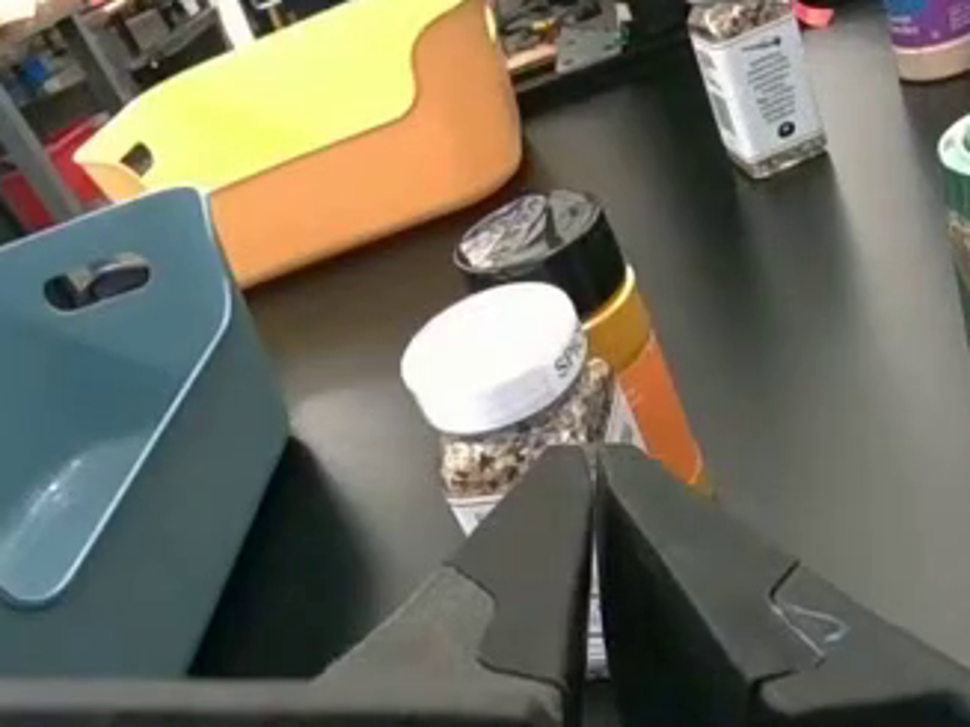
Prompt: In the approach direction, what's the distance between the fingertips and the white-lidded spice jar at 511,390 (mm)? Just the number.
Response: 103

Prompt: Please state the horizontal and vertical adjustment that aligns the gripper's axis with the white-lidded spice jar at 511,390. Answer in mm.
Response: 9 left; 35 down

